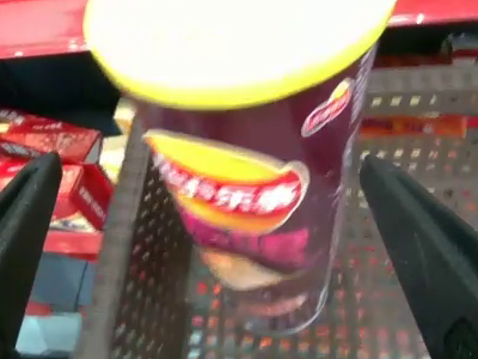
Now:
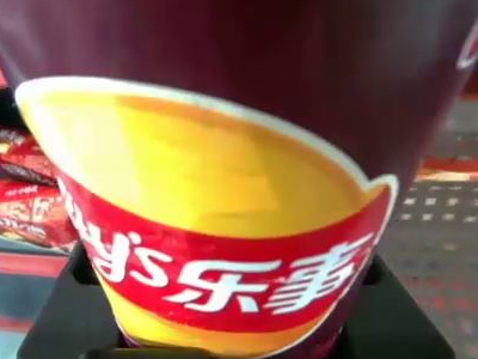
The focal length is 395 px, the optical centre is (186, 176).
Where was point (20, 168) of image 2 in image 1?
[21, 146]
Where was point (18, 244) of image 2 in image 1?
hidden
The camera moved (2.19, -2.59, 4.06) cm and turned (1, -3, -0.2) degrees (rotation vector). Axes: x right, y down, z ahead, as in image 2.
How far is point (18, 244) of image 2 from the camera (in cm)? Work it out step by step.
Match in image 1: hidden, so can't triangulate
Estimated depth ≈ 67.1 cm
